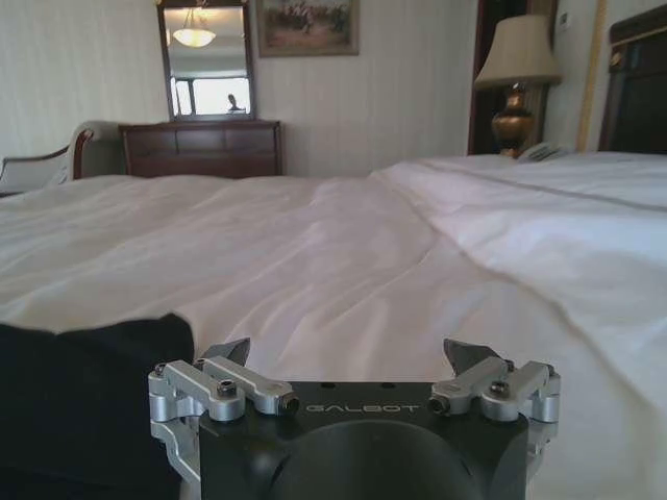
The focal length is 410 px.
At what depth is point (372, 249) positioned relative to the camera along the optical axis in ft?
1.876

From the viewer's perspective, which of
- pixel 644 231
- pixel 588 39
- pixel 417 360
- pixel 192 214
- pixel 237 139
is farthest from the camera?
pixel 237 139

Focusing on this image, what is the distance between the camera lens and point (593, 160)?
138.0 centimetres

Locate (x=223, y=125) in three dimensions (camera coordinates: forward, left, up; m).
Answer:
(2.923, 0.759, 0.920)

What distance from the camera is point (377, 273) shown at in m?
0.469

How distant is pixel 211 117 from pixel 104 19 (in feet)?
3.500

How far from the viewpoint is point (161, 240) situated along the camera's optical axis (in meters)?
0.635

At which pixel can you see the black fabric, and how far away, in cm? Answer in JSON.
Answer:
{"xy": [83, 385], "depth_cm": 26.6}

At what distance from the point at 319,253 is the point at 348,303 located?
18.7cm

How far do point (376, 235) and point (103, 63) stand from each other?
3527 millimetres

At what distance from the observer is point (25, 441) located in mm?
225

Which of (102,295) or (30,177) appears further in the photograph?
(30,177)

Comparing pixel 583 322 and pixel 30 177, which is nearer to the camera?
pixel 583 322

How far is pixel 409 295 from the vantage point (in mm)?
386

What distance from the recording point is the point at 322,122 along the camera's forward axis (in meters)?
3.412

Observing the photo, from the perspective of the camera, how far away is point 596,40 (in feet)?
6.084

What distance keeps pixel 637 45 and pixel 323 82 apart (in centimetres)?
223.3

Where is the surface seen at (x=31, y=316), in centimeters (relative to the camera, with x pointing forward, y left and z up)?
(38.7, 28.5, -6.0)
